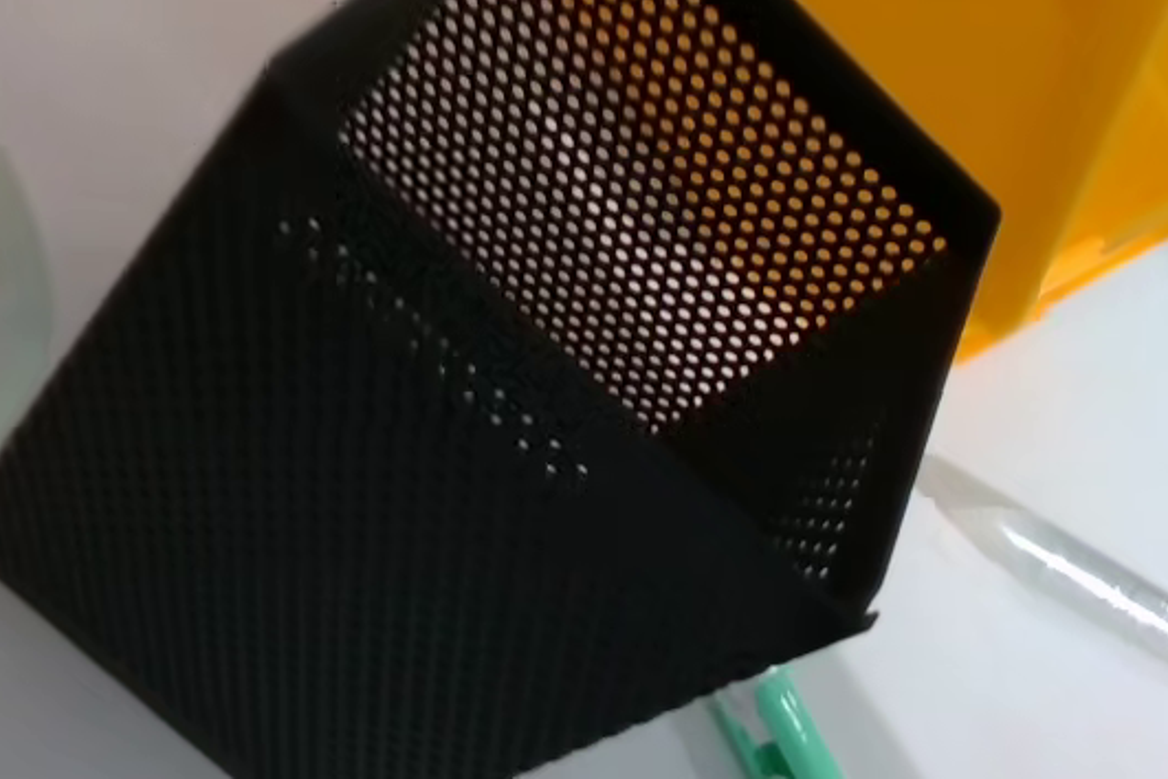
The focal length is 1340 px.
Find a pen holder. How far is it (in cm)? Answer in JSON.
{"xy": [489, 425], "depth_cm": 12.4}
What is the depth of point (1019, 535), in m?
0.305
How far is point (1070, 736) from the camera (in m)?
0.295
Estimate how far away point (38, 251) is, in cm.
21.2
